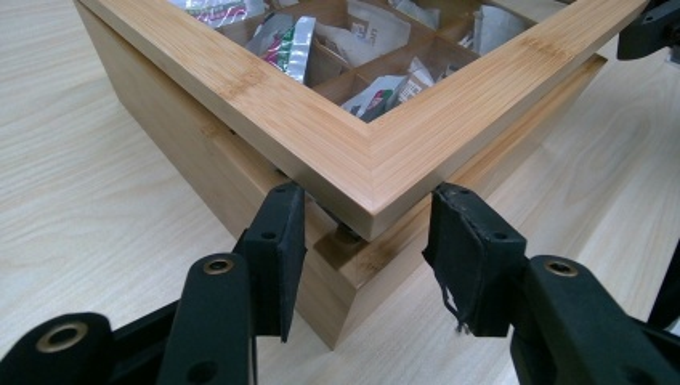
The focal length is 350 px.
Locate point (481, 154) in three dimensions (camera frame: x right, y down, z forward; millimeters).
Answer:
(59, -16, 144)

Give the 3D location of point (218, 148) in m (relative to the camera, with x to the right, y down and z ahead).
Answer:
(-0.043, -0.016, 0.124)

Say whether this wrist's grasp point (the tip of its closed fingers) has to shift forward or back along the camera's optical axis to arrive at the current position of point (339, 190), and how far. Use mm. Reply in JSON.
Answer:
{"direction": "back", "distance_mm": 30}

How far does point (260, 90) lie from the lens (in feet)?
0.36

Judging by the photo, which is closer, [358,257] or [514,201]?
[358,257]

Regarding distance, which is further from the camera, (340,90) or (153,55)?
(340,90)

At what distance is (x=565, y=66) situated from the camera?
0.14 m

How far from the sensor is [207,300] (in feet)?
0.20

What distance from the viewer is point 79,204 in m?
0.20

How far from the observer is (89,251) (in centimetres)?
18.0

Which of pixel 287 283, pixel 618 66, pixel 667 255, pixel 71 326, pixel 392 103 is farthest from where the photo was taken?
pixel 618 66

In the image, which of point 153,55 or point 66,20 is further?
point 66,20

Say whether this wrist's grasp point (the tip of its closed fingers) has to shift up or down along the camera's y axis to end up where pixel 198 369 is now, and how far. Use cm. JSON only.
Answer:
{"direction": "down", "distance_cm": 1.7}

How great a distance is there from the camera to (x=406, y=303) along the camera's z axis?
181 mm

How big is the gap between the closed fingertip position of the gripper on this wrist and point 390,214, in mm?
28

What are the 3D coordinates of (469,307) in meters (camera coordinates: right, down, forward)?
(0.029, 0.026, 0.078)

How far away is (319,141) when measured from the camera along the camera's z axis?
0.09m

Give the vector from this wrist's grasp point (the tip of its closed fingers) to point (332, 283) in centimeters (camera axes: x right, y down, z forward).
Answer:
(-1.2, 2.3, 0.4)

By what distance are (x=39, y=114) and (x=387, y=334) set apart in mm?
266

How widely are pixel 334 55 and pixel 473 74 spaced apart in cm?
8.1

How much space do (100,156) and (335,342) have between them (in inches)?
7.31

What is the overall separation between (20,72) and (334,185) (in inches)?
12.06

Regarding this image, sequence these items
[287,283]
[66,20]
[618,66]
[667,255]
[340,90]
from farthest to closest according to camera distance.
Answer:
1. [618,66]
2. [66,20]
3. [667,255]
4. [340,90]
5. [287,283]

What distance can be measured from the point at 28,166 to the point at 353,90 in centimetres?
20.1

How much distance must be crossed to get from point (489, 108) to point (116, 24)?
17.0 cm

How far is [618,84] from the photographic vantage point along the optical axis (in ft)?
1.12

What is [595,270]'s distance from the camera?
20.7 centimetres
